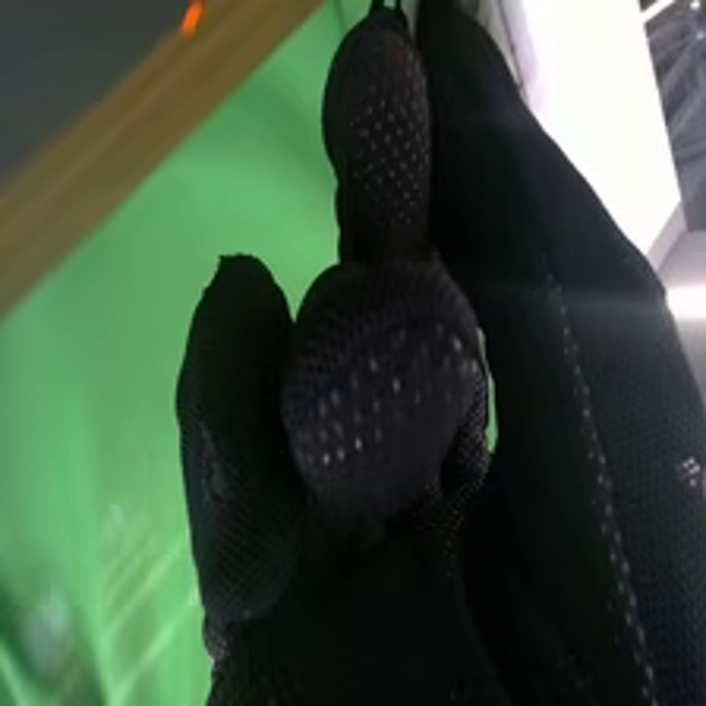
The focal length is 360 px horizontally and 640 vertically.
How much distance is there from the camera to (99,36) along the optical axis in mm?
215

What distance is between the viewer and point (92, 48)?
21.7 cm

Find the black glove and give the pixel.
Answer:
[379,386]
